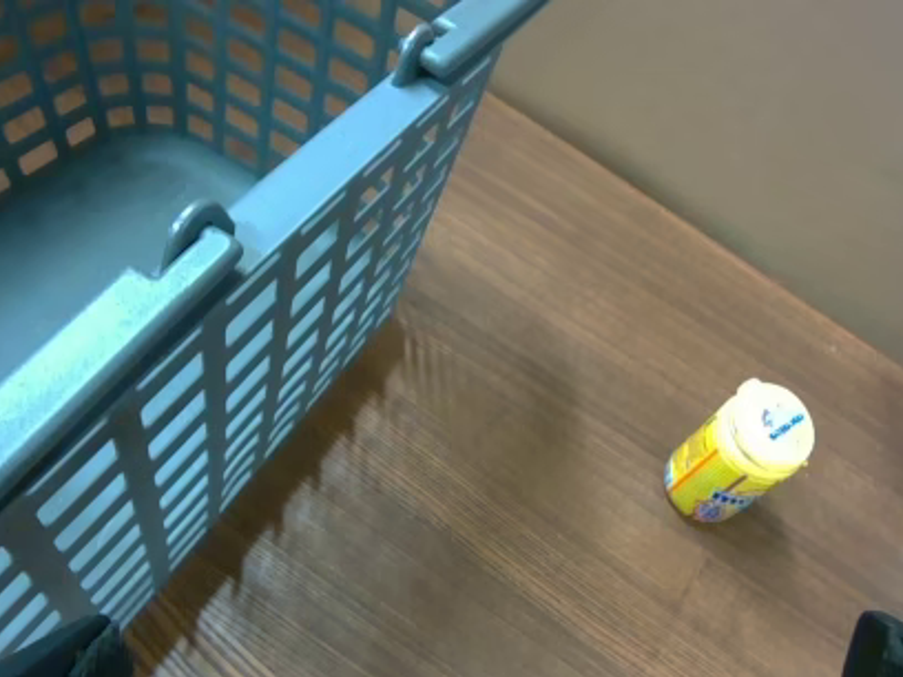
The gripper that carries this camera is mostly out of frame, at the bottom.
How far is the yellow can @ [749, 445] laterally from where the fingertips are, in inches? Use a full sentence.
Lining my fingers up with the yellow can @ [749, 445] takes a sideways move of 5.9 in to the right.
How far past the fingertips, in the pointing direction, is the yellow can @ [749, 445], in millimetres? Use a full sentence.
The forward offset of the yellow can @ [749, 445] from the gripper's fingertips along the approach axis is 286 mm.
